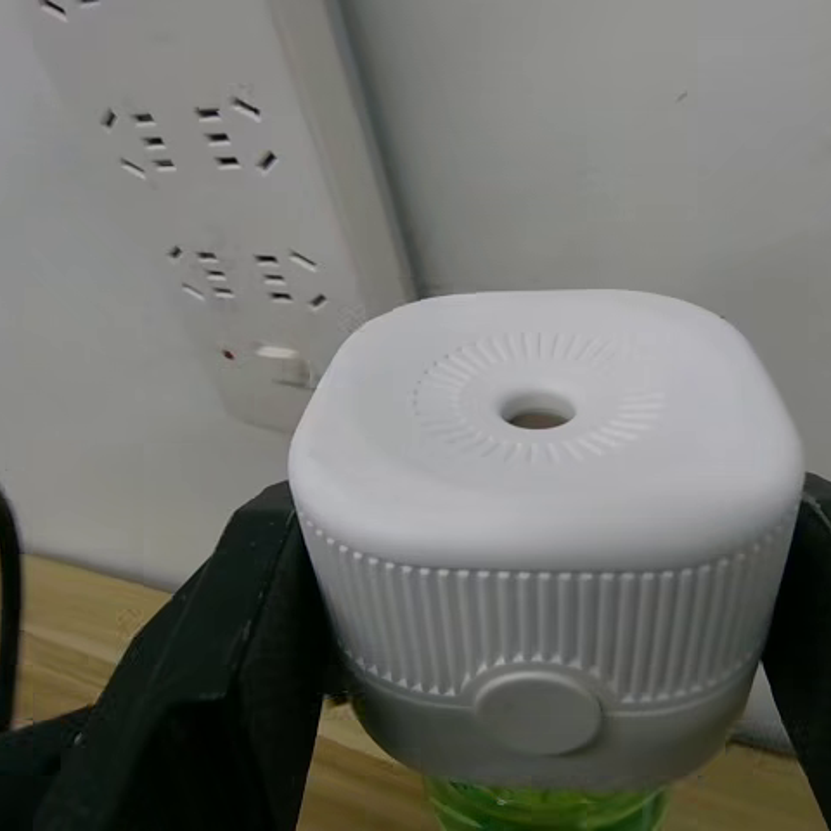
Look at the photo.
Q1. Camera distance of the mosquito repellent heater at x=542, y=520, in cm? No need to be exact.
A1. 6 cm.

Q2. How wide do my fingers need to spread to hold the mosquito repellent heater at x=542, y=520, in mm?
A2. 50 mm.

